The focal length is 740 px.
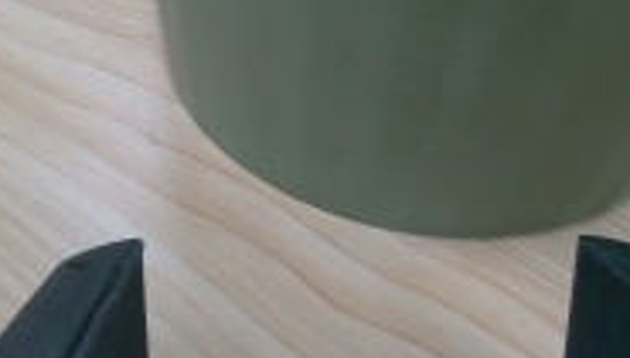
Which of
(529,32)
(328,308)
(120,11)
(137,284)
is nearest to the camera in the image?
(137,284)

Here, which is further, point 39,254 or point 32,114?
point 32,114

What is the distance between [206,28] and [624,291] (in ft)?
0.386

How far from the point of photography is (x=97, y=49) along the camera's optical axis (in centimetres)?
22.8

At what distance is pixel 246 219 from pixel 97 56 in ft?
0.259

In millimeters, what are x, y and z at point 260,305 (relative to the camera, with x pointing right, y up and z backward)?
(-13, -29, -169)

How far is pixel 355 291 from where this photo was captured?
17.4 centimetres

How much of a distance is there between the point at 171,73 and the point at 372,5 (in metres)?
0.092

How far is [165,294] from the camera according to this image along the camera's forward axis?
0.553 ft

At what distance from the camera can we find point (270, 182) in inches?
7.63

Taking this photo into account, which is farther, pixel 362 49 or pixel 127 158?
pixel 127 158

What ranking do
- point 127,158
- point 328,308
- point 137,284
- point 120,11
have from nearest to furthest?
1. point 137,284
2. point 328,308
3. point 127,158
4. point 120,11

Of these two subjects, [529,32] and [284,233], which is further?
[284,233]

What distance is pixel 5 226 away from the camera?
0.178m

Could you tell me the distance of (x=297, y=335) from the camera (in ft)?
0.539

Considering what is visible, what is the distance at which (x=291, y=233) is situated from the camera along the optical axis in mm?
185

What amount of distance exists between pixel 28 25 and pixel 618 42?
0.174 metres

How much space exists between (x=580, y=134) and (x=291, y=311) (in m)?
0.075

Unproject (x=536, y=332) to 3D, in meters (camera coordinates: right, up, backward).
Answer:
(0.051, -0.036, -0.171)

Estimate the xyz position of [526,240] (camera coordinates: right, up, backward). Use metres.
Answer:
(0.054, -0.016, -0.190)

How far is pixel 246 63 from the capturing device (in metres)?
0.172

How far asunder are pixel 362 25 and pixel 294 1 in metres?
0.015

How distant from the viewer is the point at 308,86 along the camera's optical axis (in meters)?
0.165
